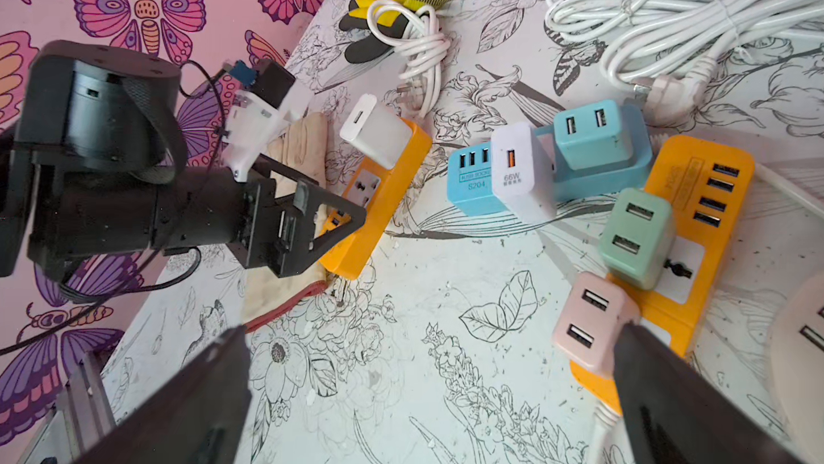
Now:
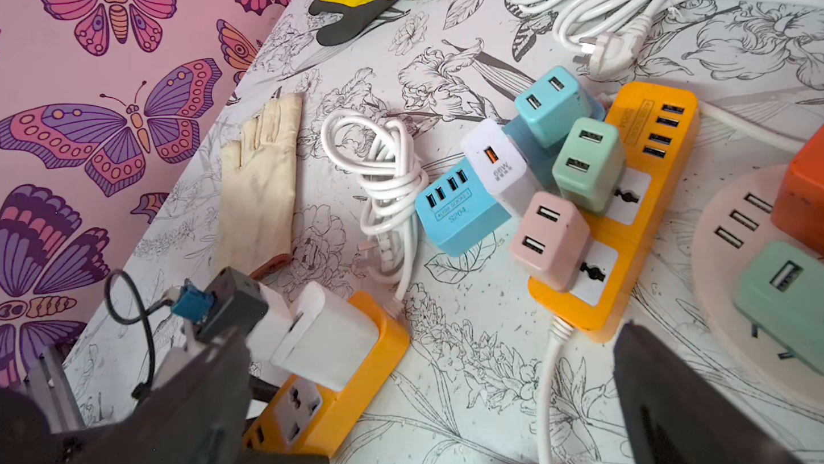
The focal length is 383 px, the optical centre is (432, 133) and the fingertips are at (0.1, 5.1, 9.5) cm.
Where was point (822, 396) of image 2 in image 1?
out of view
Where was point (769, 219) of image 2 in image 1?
out of view
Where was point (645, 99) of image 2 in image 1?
[694, 157]
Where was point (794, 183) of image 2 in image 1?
out of view
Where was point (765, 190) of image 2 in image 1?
out of view
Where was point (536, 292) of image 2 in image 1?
[581, 379]
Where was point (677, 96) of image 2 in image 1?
[731, 156]
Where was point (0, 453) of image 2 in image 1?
out of view
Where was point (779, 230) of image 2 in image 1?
out of view
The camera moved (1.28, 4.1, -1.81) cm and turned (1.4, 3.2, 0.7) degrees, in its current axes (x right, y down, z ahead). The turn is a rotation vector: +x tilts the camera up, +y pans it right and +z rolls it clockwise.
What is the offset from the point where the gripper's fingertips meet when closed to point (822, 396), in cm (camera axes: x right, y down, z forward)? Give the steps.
In image 1: out of view, so can't triangulate
Depth by eye: about 16.2 cm
Right of the camera: about 16.6 cm
Down from the camera: about 10.4 cm
Offset = (right, down, depth) - fingertips = (16.6, 10.4, 16.2) - (0.1, 5.1, 9.5) = (16.5, 5.3, 6.7) cm
Would closing now pinch that exact spot? no
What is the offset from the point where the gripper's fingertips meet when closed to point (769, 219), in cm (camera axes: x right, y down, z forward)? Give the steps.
In image 1: out of view, so can't triangulate
Depth by eye: about 20.1 cm
Right of the camera: about 17.7 cm
Down from the camera: about 4.2 cm
Offset = (right, down, depth) - fingertips = (17.7, 4.2, 20.1) - (0.1, 5.1, 9.5) = (17.6, -0.9, 10.6) cm
Would closing now pinch that exact spot? no
